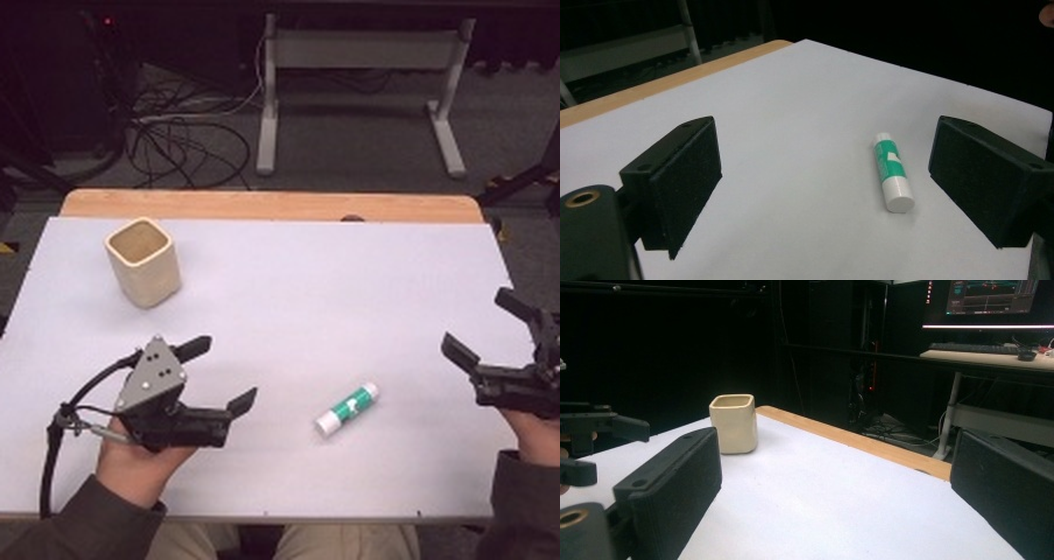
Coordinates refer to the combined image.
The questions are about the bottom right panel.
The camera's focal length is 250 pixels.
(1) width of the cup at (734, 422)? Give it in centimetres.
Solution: roughly 8.8 cm
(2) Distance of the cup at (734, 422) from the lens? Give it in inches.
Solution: Estimated at 19.7 in.
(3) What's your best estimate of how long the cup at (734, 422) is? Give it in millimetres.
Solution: It's about 130 mm long.
